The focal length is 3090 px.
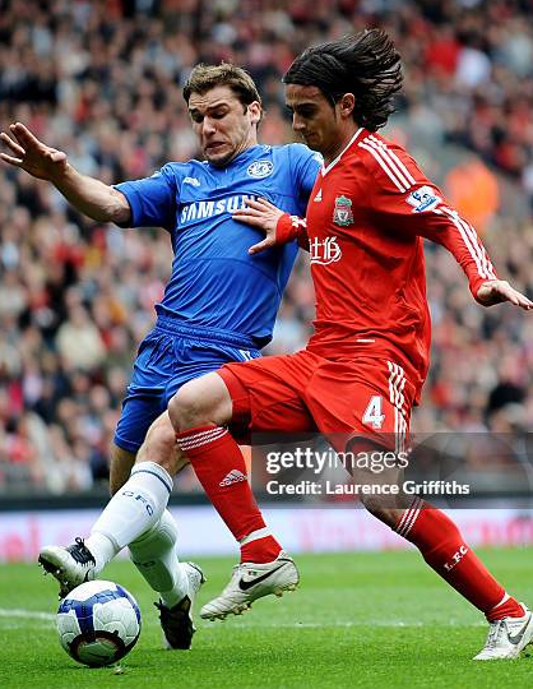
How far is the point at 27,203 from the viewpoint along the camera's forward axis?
3413cm

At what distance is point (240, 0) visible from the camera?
140 feet

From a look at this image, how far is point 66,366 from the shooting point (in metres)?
32.3

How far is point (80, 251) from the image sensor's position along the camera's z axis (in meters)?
33.9

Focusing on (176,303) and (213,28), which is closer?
(176,303)

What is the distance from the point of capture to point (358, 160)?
13014 millimetres

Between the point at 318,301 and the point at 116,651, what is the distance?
1742 millimetres

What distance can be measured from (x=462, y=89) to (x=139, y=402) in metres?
30.2

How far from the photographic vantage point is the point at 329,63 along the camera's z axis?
13.1 m

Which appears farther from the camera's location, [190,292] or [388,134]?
[388,134]

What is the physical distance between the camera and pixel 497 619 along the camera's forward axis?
1274 cm

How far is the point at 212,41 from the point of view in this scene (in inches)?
1608

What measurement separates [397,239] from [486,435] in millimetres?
20859

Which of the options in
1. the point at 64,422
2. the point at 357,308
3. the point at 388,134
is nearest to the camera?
the point at 357,308

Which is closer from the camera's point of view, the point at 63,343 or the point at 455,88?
the point at 63,343

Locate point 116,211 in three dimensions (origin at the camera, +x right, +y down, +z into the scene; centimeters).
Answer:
(-71, -63, 1462)

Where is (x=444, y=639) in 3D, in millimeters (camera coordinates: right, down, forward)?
(850, 1411, 14774)

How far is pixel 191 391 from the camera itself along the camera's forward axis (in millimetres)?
12829

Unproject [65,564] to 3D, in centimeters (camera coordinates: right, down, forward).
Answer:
(-81, 89, 1249)

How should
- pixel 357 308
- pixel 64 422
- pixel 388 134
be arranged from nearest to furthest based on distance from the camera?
1. pixel 357 308
2. pixel 64 422
3. pixel 388 134

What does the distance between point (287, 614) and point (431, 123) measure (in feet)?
82.4

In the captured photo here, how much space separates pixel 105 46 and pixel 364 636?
2393 centimetres

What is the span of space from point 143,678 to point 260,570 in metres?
0.72
